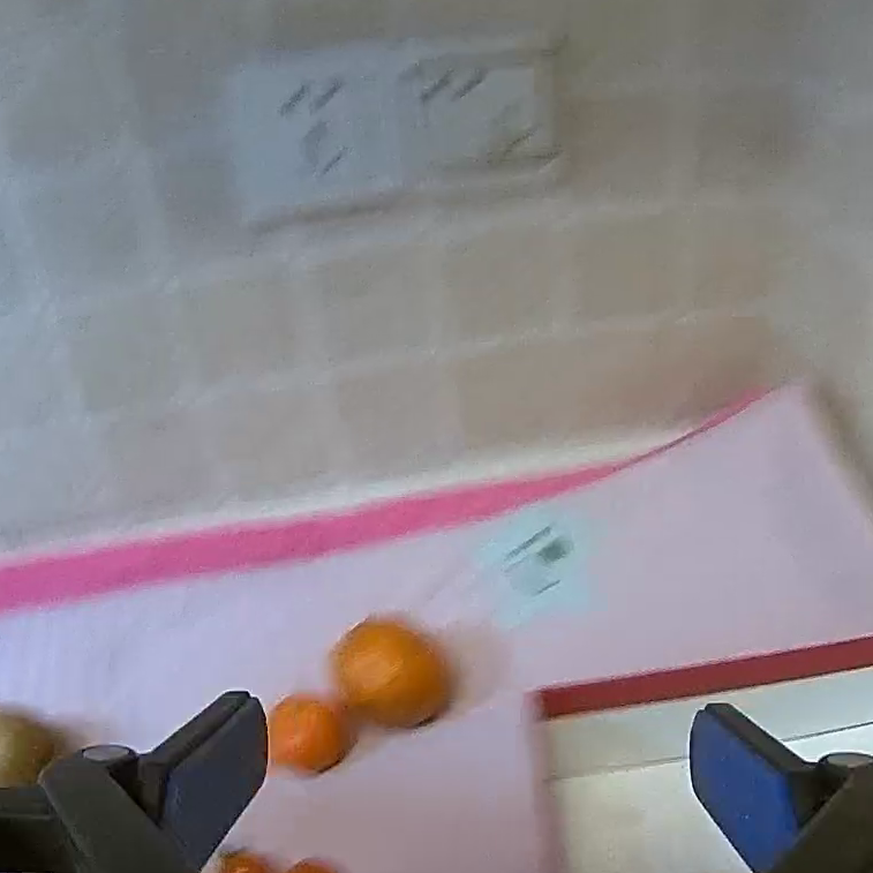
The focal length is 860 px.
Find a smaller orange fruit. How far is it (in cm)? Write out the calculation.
Location: (308, 737)
Opposite edges: (310, 695), (310, 773)
Size in pixels = 773 − 695 = 78 px
True size ≈ 3.8 cm
Depth = focal length × true size / size in pixels = 860 × 3.8 / 78 = 41.9 cm
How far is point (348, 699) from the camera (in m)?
0.41
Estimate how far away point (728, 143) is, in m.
0.45
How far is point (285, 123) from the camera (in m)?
0.40
